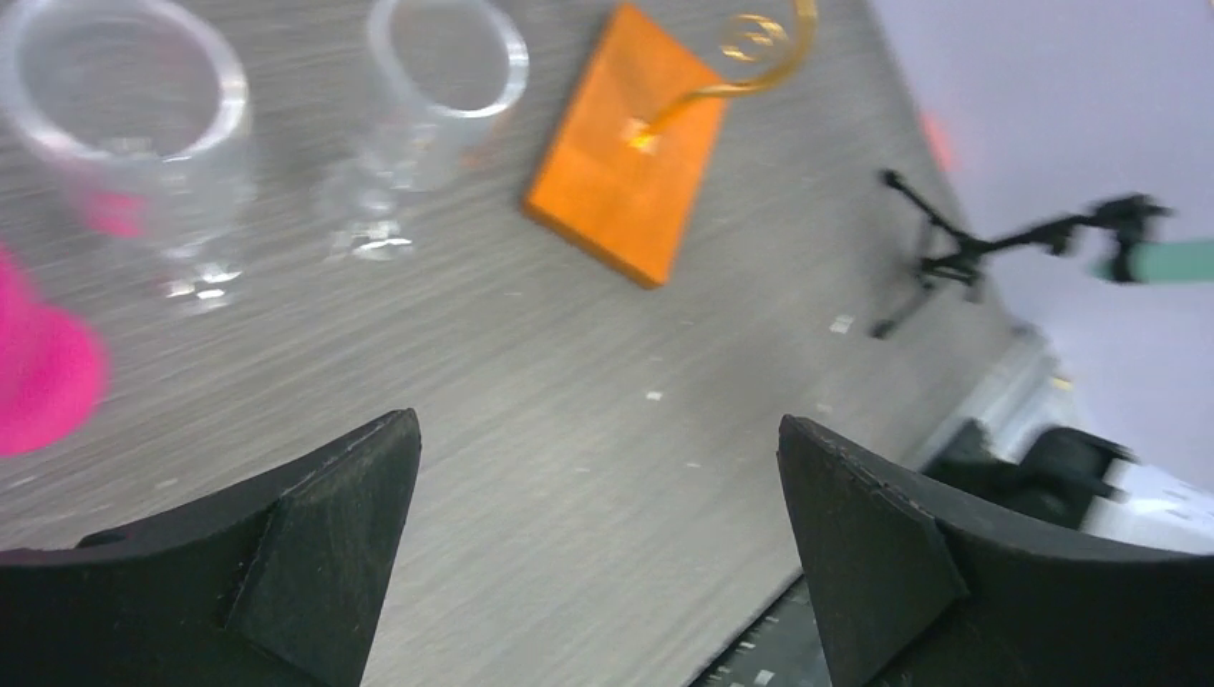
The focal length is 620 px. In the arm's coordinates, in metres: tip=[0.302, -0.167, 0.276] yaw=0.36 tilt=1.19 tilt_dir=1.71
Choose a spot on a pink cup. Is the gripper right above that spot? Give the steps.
Pink cup: at (52, 354)
Going straight down, the gripper lands at: (388, 472)
Offset right in the image ≈ -0.164 m
Offset up in the image ≈ 0.051 m
Image right, in the arm's axes = (cos(yaw), sin(yaw)) = (cos(0.36), sin(0.36)) = (0.936, 0.352)
Image up, in the arm's axes = (-sin(yaw), cos(yaw)) = (-0.352, 0.936)
Move = offset right · image right + offset up · image up = -0.164 · (0.936, 0.352) + 0.051 · (-0.352, 0.936) = (-0.171, -0.010) m
New position = tip + move = (0.302, -0.167) + (-0.171, -0.010) = (0.131, -0.177) m
Length of the move = √((-0.171)² + (-0.010)²) = 0.171 m
Lined up (within 0.02 m)? 0.171 ≥ 0.02, so no
